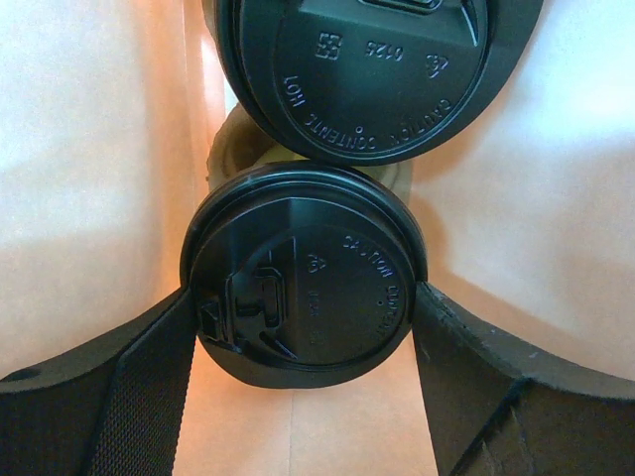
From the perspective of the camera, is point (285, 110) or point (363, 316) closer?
point (285, 110)

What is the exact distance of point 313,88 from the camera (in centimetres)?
10.1

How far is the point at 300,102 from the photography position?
0.338 feet

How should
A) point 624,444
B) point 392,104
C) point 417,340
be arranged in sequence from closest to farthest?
point 624,444 → point 392,104 → point 417,340

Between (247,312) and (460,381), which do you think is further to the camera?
(247,312)

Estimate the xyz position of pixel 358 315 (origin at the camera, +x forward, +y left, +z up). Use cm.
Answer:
(12.9, -1.2, -2.3)

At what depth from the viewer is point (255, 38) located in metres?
0.09

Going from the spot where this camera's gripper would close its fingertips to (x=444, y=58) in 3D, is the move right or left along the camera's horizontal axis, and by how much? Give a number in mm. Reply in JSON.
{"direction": "right", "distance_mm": 33}

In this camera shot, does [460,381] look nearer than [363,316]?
Yes

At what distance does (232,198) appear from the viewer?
0.12 metres

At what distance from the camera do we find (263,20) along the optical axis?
94 mm

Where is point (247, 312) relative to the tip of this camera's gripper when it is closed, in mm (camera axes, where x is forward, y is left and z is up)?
(-23, 17, -3)

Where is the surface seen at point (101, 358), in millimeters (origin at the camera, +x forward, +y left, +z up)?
(81, 42, -23)

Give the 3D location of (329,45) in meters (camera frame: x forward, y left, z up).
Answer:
(0.095, -0.003, 0.043)

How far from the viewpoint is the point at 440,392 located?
0.341 ft

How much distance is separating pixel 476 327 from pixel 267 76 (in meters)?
0.08

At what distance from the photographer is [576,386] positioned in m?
0.06

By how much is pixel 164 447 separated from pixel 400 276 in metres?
0.07

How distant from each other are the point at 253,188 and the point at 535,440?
0.08 m

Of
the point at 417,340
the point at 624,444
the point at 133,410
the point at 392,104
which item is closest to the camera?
the point at 624,444

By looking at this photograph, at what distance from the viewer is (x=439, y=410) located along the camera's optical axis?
104mm

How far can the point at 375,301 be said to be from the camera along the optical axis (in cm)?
12.8

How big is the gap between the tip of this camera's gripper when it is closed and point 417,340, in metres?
0.04

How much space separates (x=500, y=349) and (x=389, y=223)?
4.7 centimetres

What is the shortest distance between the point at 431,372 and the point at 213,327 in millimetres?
63

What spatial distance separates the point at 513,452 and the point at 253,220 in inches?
3.00
